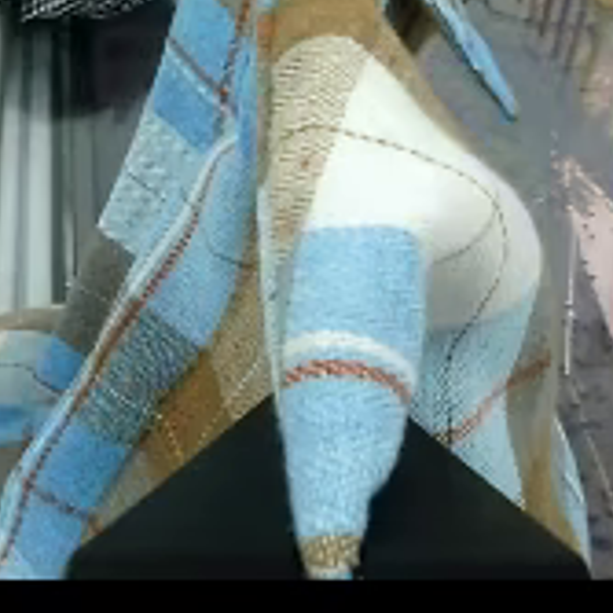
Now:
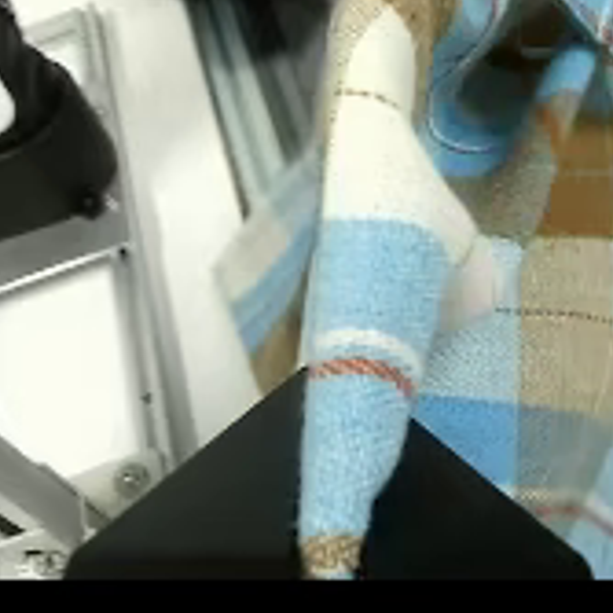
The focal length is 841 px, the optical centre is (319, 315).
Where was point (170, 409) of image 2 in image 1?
out of view
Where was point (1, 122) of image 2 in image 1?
out of view
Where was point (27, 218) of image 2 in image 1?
out of view
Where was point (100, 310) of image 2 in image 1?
out of view
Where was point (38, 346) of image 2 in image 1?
out of view
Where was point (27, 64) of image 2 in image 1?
out of view
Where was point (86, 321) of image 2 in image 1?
out of view
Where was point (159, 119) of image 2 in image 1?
out of view
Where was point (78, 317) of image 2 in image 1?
out of view
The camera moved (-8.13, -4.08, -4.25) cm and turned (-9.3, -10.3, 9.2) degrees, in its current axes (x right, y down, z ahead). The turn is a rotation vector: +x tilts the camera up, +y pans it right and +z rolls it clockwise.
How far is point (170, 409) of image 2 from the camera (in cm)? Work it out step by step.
Same point in image 1: out of view, so can't triangulate
Depth by eye ≈ 54.3 cm
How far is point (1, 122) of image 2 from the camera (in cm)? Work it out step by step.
Same point in image 1: out of view, so can't triangulate
Depth by eye ≈ 55.2 cm
